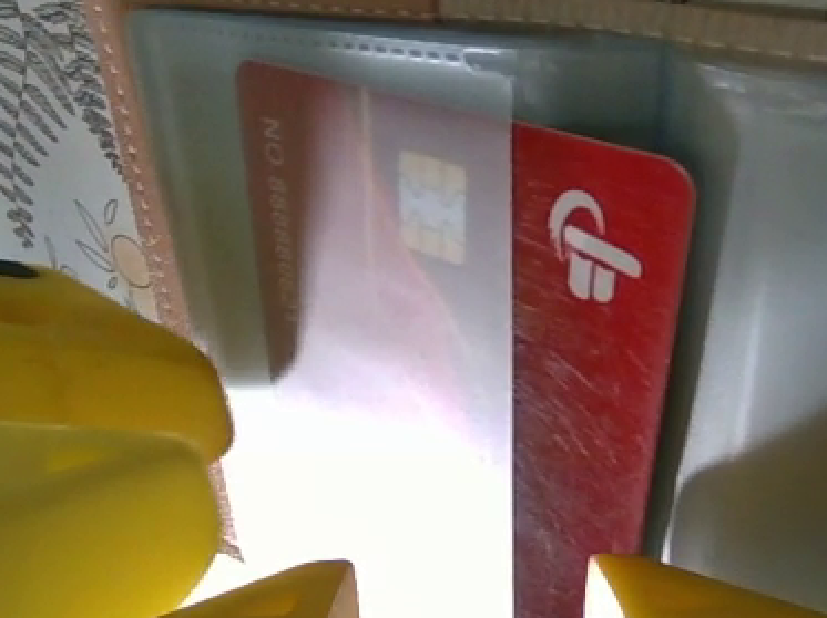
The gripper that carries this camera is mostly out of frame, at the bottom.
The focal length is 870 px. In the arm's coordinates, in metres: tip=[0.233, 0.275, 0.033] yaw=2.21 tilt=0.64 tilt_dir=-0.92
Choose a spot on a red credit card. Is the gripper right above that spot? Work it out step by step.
Red credit card: at (601, 213)
Spot straight below the gripper: (552, 515)
Offset right in the image ≈ 0.006 m
Offset up in the image ≈ 0.042 m
Image right, in the arm's axes = (cos(yaw), sin(yaw)) = (cos(2.21), sin(2.21)) = (-0.597, 0.803)
Image up, in the arm's axes = (-sin(yaw), cos(yaw)) = (-0.803, -0.597)
Move = offset right * image right + offset up * image up = 0.006 * (-0.597, 0.803) + 0.042 * (-0.803, -0.597) = (-0.037, -0.020) m
Goal = tip + move = (0.233, 0.275) + (-0.037, -0.020) = (0.196, 0.255) m
Distance to move = sqrt((-0.037)^2 + (-0.020)^2) = 0.042 m
Lined up (within 0.02 m)? 0.042 >= 0.02, so no
